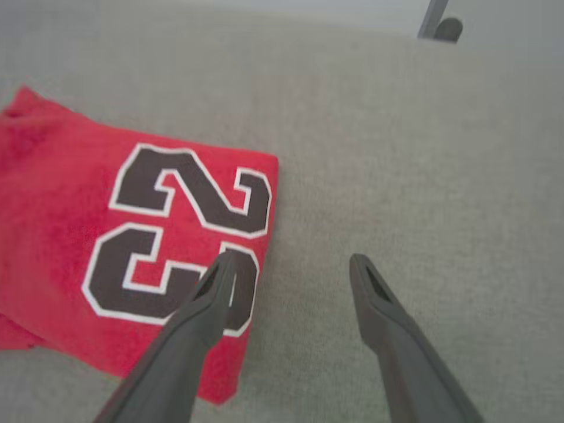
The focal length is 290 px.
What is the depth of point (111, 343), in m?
0.127
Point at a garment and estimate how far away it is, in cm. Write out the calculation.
Location: (79, 213)
Opposite edges: (62, 351), (97, 123)
Size in pixels = sqrt((97 - 62)^2 + (351 - 123)^2) = 231 px
Actual size: about 11.7 cm
Depth = focal length * actual size / size in pixels = 290 * 11.7 / 231 = 14.7 cm
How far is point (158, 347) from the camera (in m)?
0.066
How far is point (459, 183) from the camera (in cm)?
21.0
